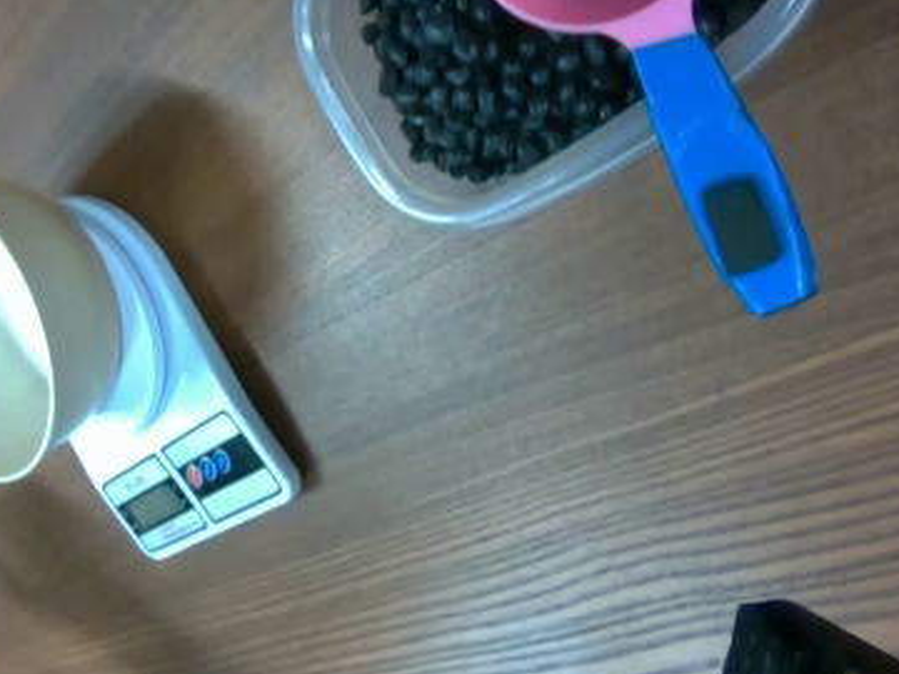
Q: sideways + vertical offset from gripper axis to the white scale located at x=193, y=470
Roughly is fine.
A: Left 4 inches / down 8 inches
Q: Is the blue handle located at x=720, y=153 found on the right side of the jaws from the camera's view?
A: Yep
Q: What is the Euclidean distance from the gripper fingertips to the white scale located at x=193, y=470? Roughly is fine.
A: Approximately 15 inches
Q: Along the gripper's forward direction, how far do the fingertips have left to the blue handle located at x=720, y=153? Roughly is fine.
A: Approximately 6 inches
